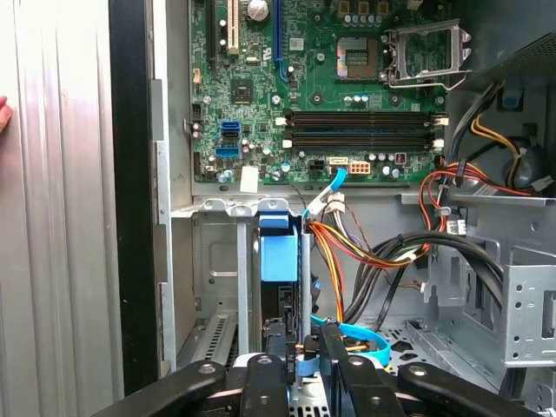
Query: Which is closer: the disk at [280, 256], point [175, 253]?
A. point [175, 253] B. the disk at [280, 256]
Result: B
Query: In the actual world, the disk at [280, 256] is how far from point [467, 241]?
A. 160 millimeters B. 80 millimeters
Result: A
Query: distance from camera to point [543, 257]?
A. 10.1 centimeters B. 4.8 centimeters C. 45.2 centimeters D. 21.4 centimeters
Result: D
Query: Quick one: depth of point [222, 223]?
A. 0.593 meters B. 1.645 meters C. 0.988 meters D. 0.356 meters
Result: D
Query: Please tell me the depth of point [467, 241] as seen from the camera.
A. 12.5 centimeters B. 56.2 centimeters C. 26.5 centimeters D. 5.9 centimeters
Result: C
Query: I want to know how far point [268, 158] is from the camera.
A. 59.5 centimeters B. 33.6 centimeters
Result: B
